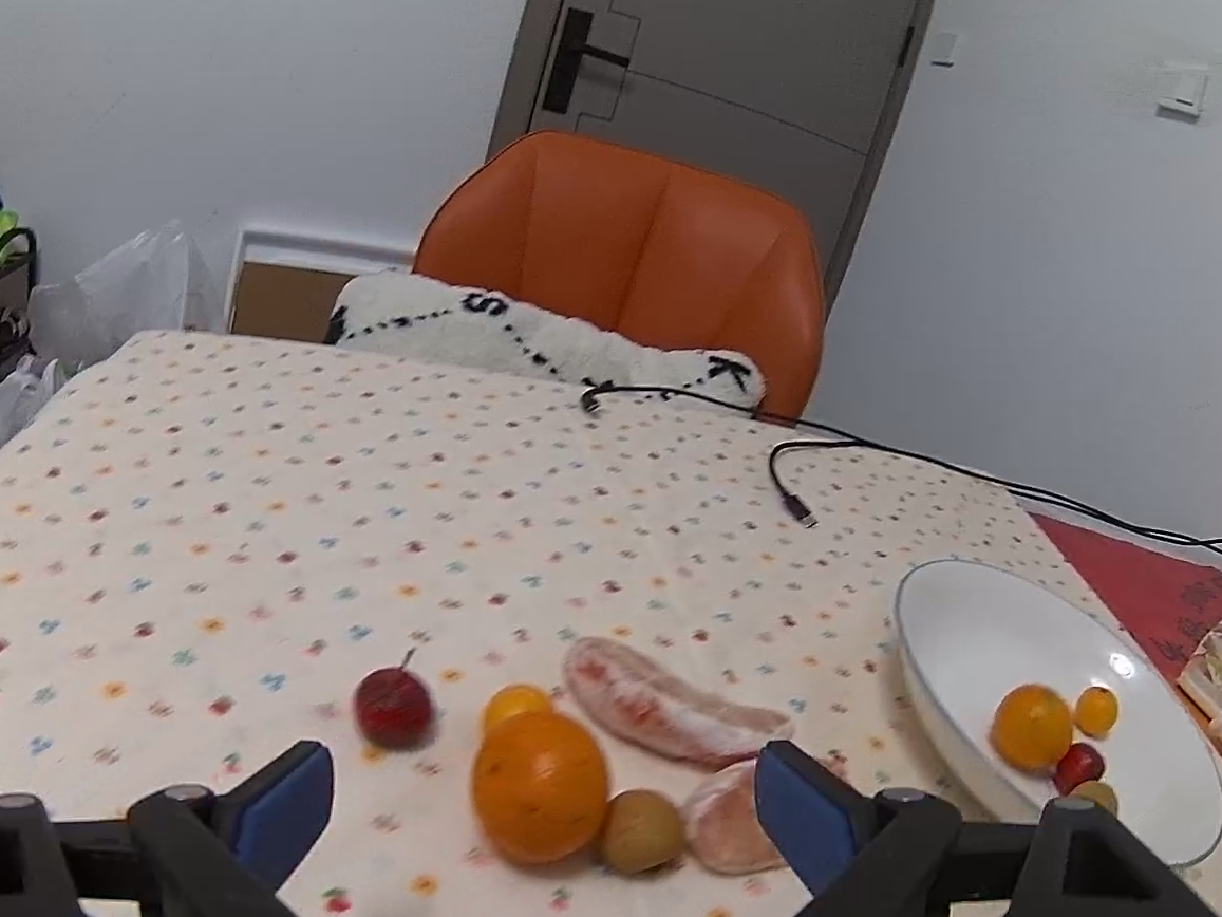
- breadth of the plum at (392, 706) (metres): 0.026
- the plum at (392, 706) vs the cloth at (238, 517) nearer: plum
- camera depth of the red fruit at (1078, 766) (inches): 10.9
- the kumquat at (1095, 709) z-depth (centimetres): 32.6
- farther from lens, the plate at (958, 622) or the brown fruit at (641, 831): plate
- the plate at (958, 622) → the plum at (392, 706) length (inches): 11.3
